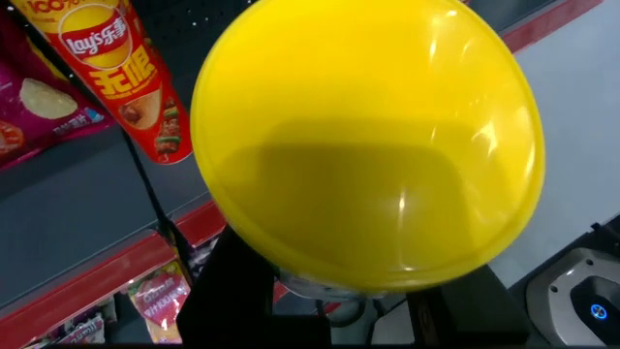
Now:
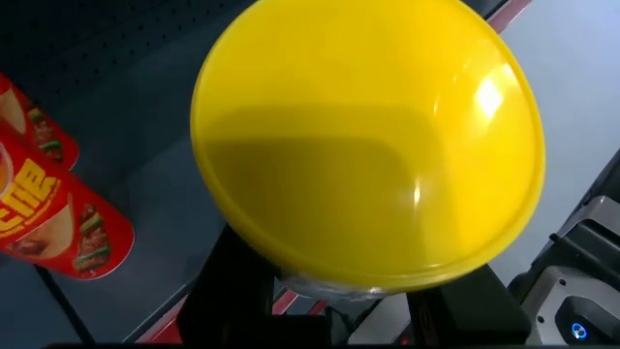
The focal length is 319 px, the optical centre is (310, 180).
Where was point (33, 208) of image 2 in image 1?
[138, 81]
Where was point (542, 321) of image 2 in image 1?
[555, 291]
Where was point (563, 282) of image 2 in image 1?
[590, 262]
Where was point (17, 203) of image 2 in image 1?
[130, 73]
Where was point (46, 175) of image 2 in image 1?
[149, 62]
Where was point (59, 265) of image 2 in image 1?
[145, 138]
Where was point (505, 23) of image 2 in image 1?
[581, 9]
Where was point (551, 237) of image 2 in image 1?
[593, 225]
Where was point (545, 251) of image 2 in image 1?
[584, 237]
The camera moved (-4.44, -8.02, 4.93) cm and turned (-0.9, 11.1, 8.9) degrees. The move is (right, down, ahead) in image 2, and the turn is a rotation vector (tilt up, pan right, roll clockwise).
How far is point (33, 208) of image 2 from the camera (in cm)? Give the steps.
In image 1: (138, 81)
Lens distortion: small
Without the rotation = (138, 81) rotated by (0.9, -11.1, -8.9) degrees = (30, 98)
Parallax in y = 98 − 208 = -110 px
Pixels from centre = 98 − 180 = -82 px
Depth = (focal length × move down − pixels from centre × move ahead) ÷ parallax = (319 × (-8.02) − (-82) × 4.93) ÷ (-110) = (-2558.38 − (-404.26)) ÷ (-110) = -2154.12 ÷ (-110) = 19.6 cm
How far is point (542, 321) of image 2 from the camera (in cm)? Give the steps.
In image 1: (555, 291)
Lens distortion: small
Without the rotation = (555, 291) rotated by (0.9, -11.1, -8.9) degrees = (479, 243)
Parallax in y = 243 − 321 = -78 px
Pixels from centre = 243 − 180 = 63 px
Depth = (focal length × move down − pixels from centre × move ahead) ÷ parallax = (319 × (-8.02) − 63 × 4.93) ÷ (-78) = (-2558.38 − 310.59) ÷ (-78) = -2868.97 ÷ (-78) = 36.8 cm
